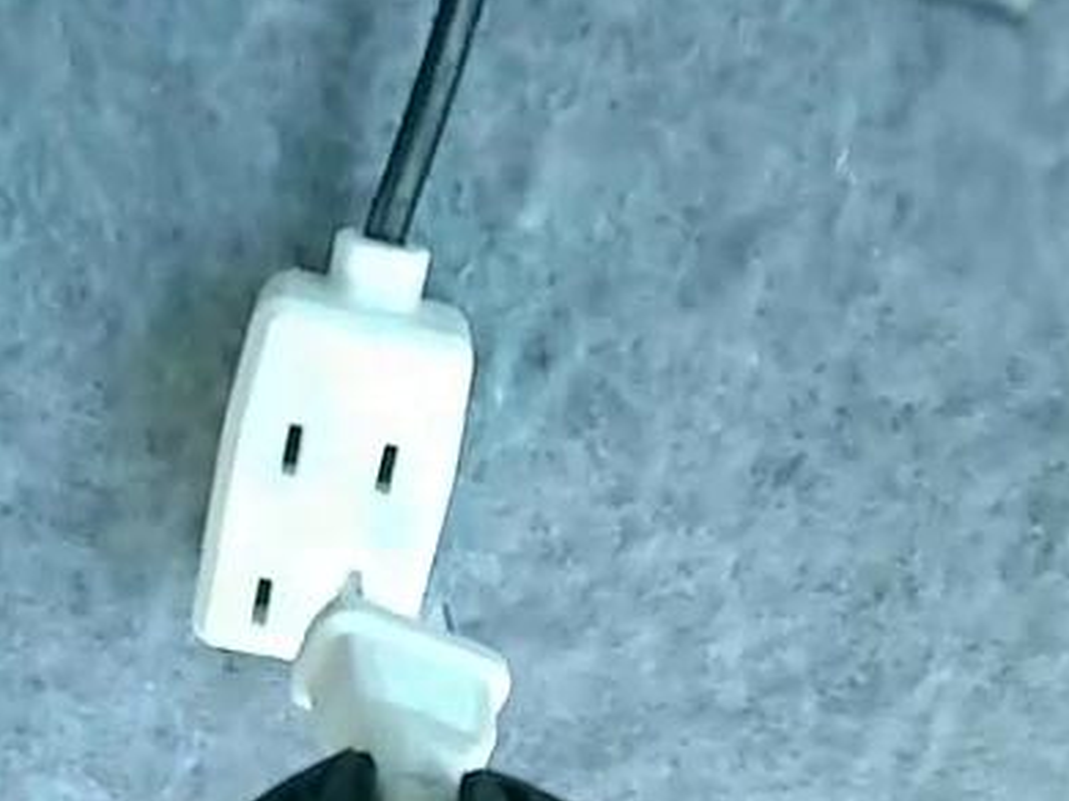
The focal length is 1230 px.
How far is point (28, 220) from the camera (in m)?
0.158
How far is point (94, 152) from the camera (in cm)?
15.5
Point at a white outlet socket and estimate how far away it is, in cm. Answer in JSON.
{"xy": [338, 473], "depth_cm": 15.5}
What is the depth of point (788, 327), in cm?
17.1
